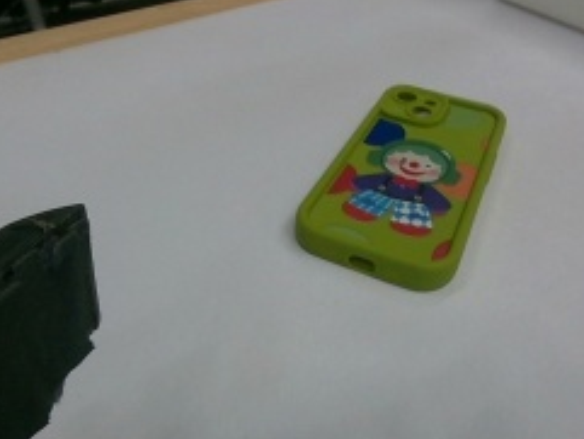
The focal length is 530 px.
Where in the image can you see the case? (405, 187)
